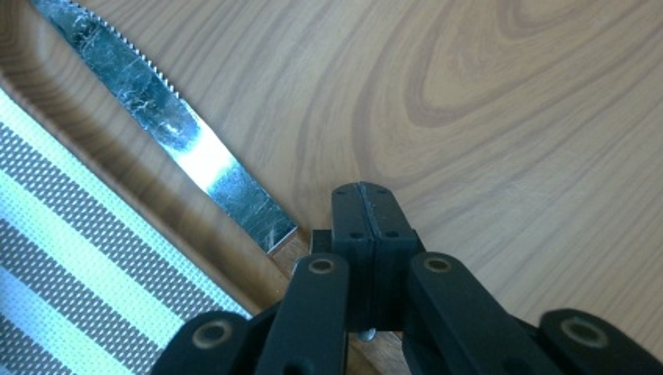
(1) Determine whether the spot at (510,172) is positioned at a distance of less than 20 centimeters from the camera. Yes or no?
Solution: Yes.
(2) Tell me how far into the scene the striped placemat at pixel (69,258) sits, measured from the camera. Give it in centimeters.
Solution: Looks like 10.7 centimeters.
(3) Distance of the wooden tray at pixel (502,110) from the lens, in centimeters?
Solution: Close to 11.8 centimeters.
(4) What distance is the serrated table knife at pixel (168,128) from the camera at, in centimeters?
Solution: 10.8 centimeters or so.
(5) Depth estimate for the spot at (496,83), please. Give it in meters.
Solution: Depth: 0.118 meters.
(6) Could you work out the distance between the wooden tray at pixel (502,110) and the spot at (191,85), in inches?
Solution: Close to 4.2 inches.
